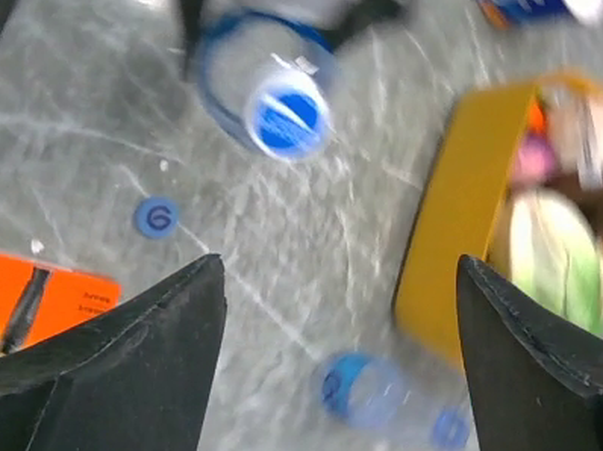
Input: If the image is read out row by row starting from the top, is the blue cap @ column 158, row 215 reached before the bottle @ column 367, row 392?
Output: yes
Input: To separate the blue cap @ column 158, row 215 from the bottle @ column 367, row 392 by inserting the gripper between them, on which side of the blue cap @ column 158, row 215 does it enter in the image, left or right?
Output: right
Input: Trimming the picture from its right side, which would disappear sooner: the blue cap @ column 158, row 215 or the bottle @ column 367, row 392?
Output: the bottle
